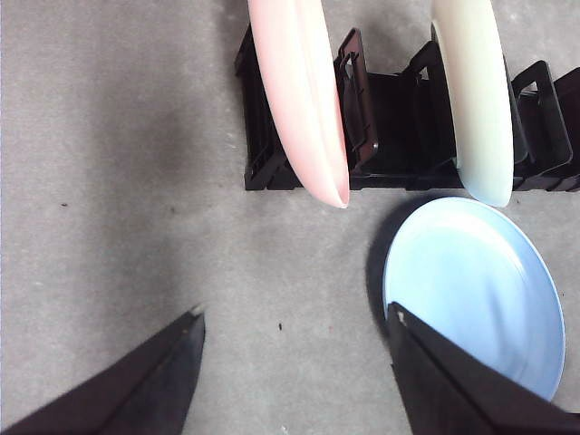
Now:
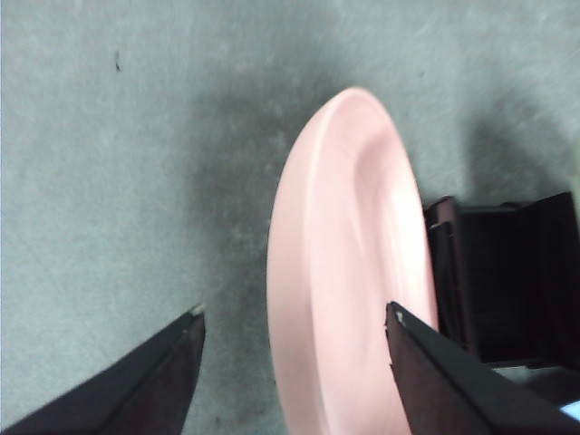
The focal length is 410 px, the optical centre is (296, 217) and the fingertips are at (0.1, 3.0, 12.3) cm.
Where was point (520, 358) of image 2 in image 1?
[400, 176]
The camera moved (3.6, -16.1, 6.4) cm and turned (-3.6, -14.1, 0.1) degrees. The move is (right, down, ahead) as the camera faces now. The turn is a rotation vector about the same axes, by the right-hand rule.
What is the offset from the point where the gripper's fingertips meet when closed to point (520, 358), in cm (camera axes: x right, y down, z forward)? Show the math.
In image 1: (400, 176)
Lens distortion: small
Corrected for the turn = (400, 176) rotated by (3.6, 14.1, -0.1) degrees = (519, 144)
Shift in y = 144 − 358 = -214 px
Pixels from centre = 144 − 217 = -73 px
Depth = (focal length × move down − pixels from centre × move ahead) / shift = (410 × (-16.1) − (-73) × 6.4) / (-214) = (-6601 − (-467.2)) / (-214) = -6133.8 / (-214) = 28.7 cm
Right of the camera ≈ 15.6 cm
Down from the camera ≈ 9.7 cm
From the fingertips = (right, down, depth) − fingertips = (15.6, 9.7, 28.7) − (0.1, 3.0, 12.3) = (15.5, 6.7, 16.4) cm
Between the fingers? no
